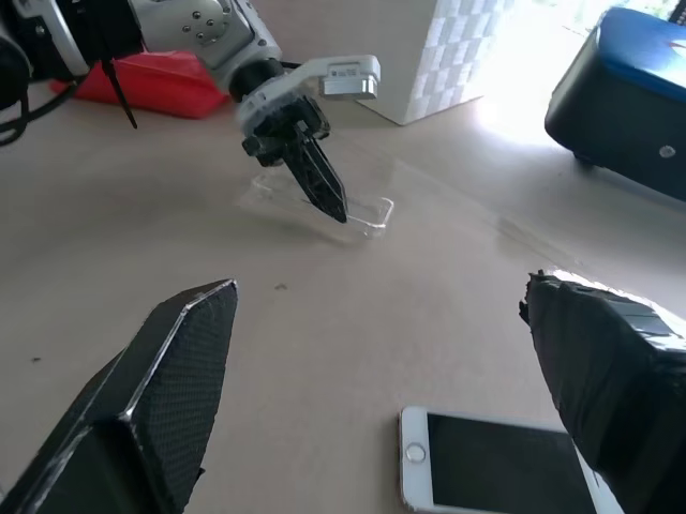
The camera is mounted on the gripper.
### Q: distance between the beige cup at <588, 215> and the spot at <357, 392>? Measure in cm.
I don't see any beige cup in this image.

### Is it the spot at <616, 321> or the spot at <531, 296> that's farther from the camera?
The spot at <531, 296>.

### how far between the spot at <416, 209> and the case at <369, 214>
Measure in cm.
About 5cm.

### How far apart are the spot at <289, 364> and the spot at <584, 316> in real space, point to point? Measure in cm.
About 20cm.

